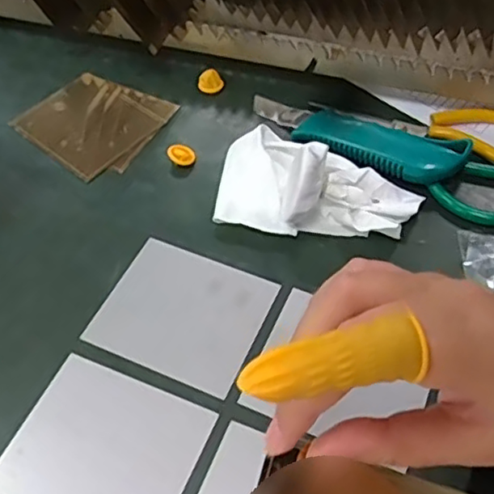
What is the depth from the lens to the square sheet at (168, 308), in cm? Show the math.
Edge pixels: (114, 286), (252, 345)
Physical size parallel to the image plane ≈ 9.5 cm
Size in the image = √((252 − 114)² + (345 − 286)²) = 150 px
Focal length ≈ 610 px
Distance from the camera = focal length × physical size / size in the image = 610 × 9.5 / 150 = 38.6 cm
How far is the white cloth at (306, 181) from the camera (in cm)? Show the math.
Edge pixels: (223, 168), (420, 207)
Physical size parallel to the image plane ≈ 14.0 cm
Size in the image = √((420 − 223)² + (207 − 168)²) = 201 px
Distance from the camera = focal length × physical size / size in the image = 610 × 14.0 / 201 = 42.5 cm
